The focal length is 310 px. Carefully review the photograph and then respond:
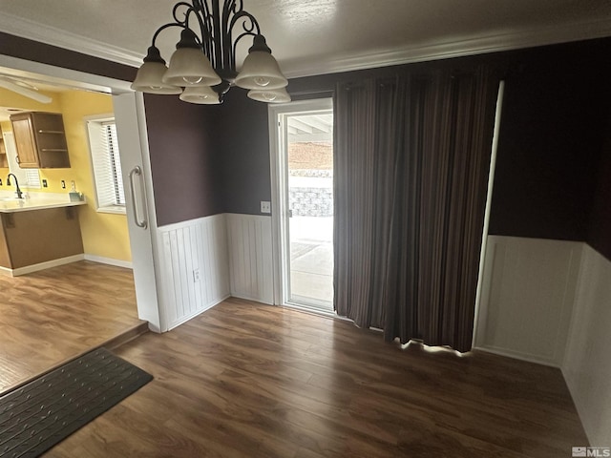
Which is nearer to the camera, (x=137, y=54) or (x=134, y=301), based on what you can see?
(x=137, y=54)

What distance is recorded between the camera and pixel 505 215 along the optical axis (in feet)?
7.87

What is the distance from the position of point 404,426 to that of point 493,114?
2.18m

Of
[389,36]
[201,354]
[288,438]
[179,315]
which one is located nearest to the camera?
[288,438]

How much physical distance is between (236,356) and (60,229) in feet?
13.0

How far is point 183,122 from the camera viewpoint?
3027mm

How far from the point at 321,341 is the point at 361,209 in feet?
4.14

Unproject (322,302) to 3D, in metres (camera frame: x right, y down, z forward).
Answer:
(0.19, 0.86, 3.56)

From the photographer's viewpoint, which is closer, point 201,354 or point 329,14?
point 329,14

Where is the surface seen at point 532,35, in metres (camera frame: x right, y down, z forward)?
(1.56, -1.33, 2.12)

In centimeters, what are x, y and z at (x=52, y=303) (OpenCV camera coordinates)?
(-286, 85, 347)

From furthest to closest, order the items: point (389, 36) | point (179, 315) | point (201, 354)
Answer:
point (179, 315)
point (201, 354)
point (389, 36)

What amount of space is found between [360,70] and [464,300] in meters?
2.14

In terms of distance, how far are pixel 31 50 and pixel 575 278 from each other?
4093mm

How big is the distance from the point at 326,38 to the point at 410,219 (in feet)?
5.04

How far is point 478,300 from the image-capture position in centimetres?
259

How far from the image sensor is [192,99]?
4.98 feet

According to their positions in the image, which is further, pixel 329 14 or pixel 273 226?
pixel 273 226

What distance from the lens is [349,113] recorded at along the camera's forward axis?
265 cm

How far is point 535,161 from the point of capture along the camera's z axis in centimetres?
225

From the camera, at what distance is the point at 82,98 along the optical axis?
174 inches

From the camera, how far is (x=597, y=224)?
6.64ft

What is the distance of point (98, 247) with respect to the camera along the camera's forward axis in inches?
192
